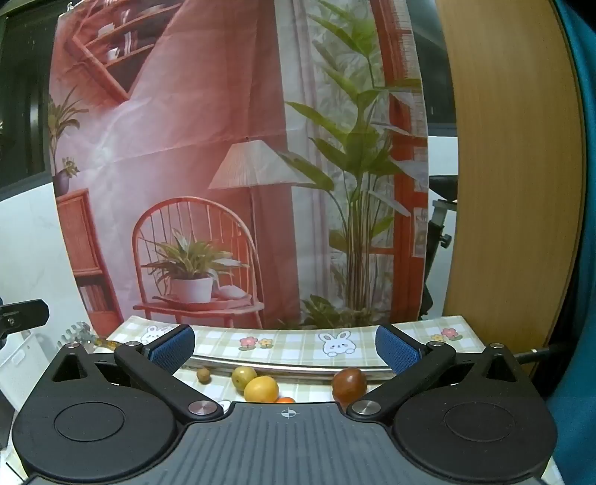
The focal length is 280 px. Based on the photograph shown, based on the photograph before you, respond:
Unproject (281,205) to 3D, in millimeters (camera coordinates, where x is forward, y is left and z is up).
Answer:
(732, 14, 146)

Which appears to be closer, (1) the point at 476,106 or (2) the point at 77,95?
(1) the point at 476,106

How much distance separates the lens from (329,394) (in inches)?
17.50

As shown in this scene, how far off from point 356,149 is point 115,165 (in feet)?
2.304

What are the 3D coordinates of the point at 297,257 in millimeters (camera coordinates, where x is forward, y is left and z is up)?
(784, -31, 9)

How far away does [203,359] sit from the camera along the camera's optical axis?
1.714 feet

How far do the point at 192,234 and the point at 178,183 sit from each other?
0.497 feet

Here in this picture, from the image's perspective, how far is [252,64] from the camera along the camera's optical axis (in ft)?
1.949

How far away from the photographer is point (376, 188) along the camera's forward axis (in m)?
0.699

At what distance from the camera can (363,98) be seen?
0.616 meters

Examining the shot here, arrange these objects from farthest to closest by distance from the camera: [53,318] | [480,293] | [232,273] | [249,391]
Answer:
[53,318] → [232,273] → [480,293] → [249,391]

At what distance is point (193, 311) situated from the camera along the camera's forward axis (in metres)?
0.862

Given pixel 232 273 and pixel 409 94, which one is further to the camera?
pixel 232 273

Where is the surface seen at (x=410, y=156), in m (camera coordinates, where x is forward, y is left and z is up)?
(0.661, -0.336, 0.281)

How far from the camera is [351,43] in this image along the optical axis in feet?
1.832

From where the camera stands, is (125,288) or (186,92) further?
(125,288)

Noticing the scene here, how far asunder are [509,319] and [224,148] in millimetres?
813

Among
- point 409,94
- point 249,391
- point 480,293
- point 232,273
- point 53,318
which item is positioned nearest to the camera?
point 249,391

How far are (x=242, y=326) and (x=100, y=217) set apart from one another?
59.3 cm

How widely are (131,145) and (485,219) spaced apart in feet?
3.078

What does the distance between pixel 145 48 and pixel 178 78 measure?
7.08 inches

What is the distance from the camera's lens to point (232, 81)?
0.613 metres

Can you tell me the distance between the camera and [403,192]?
0.697m
